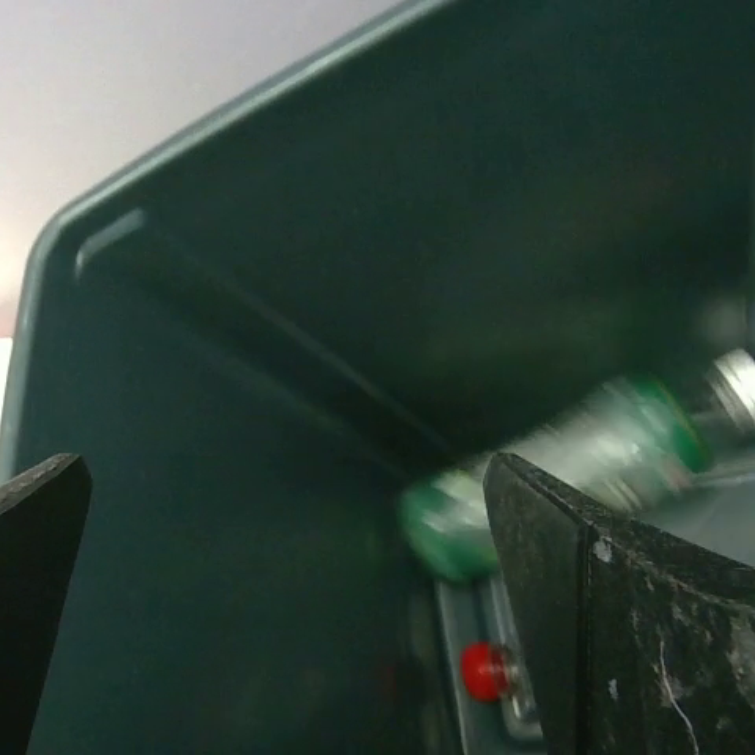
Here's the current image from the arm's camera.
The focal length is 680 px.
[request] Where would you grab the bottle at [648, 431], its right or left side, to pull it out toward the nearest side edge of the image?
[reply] right
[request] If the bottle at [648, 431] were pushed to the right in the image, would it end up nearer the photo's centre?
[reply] no
